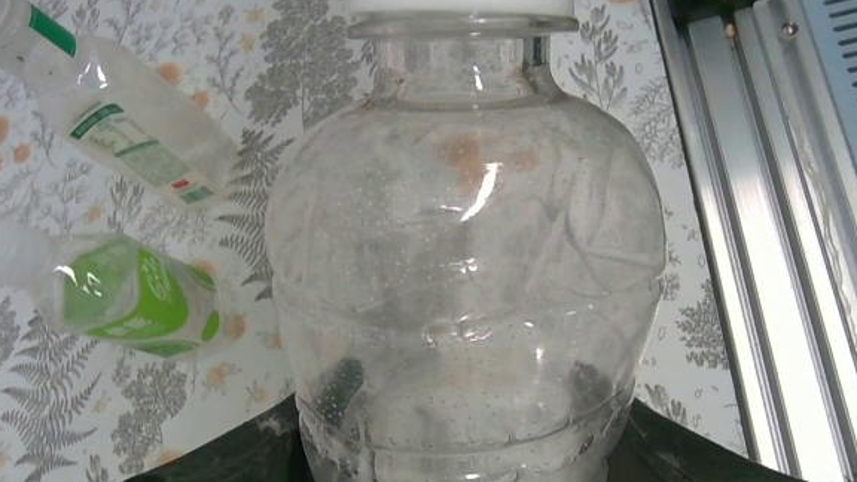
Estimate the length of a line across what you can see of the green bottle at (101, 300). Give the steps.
Actual size ≈ 6.2 cm
Endpoints: (92, 337), (119, 235)
Size in pixels = sqrt((119 - 92)^2 + (337 - 235)^2) = 106 px
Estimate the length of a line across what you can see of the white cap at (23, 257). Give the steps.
Actual size ≈ 3.1 cm
Endpoints: (23, 226), (23, 286)
Size in pixels = 286 - 226 = 60 px
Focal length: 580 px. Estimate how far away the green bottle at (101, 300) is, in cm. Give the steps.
Distance from the camera = focal length * actual size / size in pixels = 580 * 6.2 / 106 = 33.9 cm
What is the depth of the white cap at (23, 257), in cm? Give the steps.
Distance from the camera = focal length * actual size / size in pixels = 580 * 3.1 / 60 = 30.0 cm
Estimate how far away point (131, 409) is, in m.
0.437
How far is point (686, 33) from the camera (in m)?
0.401
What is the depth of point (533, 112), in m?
0.073
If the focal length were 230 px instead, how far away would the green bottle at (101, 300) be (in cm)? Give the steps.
Distance from the camera = focal length * actual size / size in pixels = 230 * 6.2 / 106 = 13.5 cm
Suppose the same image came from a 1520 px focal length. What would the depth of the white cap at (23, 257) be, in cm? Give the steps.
Distance from the camera = focal length * actual size / size in pixels = 1520 * 3.1 / 60 = 78.5 cm
